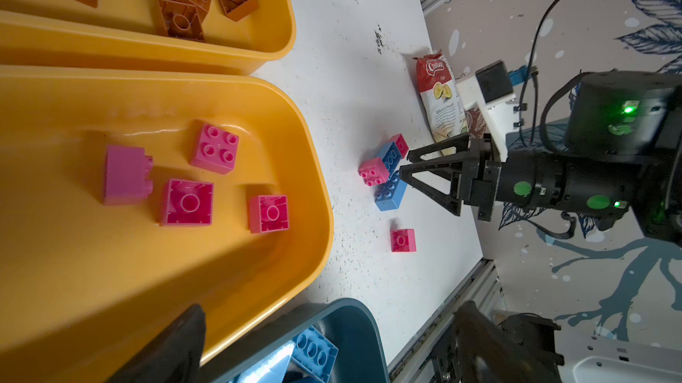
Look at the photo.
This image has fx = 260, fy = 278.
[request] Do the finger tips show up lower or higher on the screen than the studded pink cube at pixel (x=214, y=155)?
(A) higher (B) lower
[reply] B
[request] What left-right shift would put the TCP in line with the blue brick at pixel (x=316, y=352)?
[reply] Left 0.5 inches
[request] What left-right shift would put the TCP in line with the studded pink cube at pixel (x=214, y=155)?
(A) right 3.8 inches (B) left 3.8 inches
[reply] B
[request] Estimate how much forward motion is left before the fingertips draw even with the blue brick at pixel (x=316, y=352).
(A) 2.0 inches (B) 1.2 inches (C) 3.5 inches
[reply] C
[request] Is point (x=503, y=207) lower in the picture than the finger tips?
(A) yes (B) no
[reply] B
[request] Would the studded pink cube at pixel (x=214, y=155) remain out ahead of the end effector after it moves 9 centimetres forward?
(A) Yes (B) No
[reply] A
